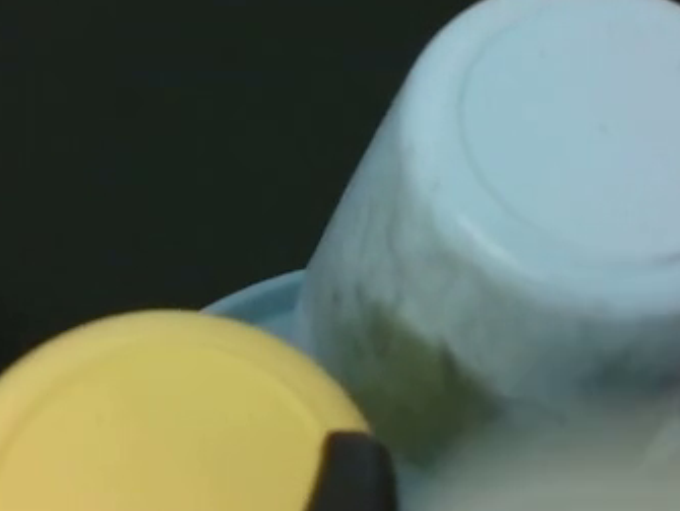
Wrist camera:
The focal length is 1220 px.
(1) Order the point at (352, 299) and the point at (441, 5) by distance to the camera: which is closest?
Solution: the point at (352, 299)
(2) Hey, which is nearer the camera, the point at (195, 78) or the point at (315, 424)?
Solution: the point at (315, 424)
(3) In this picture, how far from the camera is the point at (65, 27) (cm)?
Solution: 37.1 cm
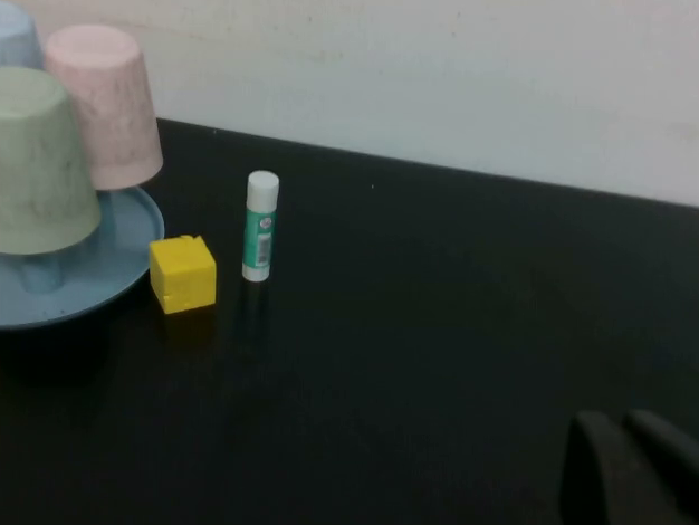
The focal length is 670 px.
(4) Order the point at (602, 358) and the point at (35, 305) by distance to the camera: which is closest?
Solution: the point at (35, 305)
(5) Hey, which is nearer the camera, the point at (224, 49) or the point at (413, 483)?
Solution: the point at (413, 483)
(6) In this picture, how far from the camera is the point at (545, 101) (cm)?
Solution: 52.8 cm
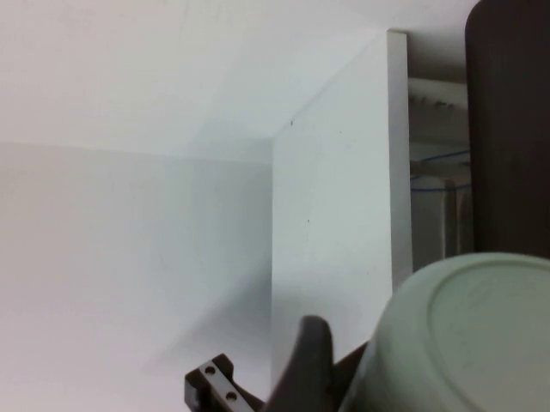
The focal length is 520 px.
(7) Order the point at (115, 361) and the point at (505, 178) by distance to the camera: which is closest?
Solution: the point at (505, 178)
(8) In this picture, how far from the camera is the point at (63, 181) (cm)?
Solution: 129.9 cm
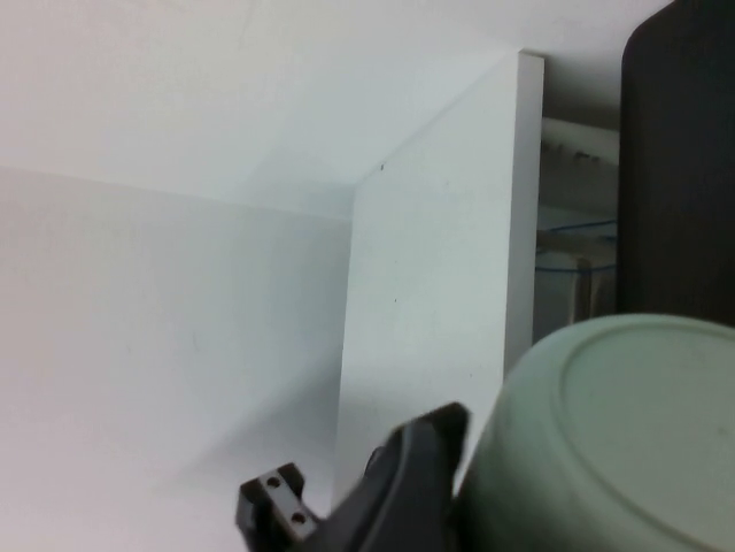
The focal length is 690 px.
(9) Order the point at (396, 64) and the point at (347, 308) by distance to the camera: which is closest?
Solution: the point at (396, 64)
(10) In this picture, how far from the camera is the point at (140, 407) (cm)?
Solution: 125.1 cm
